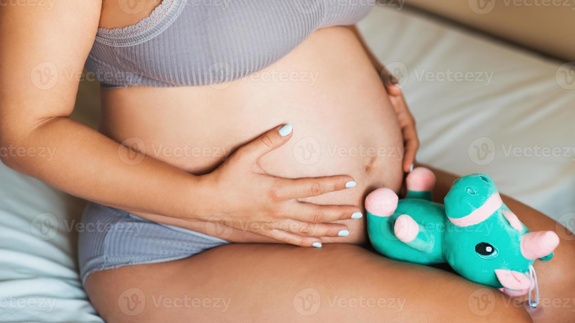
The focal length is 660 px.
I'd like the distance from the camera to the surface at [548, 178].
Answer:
Close to 992 millimetres.
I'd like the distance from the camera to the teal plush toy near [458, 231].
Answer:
Close to 688 millimetres.
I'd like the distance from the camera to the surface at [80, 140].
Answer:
Close to 682 millimetres.
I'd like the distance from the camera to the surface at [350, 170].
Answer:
Close to 769 millimetres.
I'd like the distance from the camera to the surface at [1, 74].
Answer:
Close to 648 millimetres.
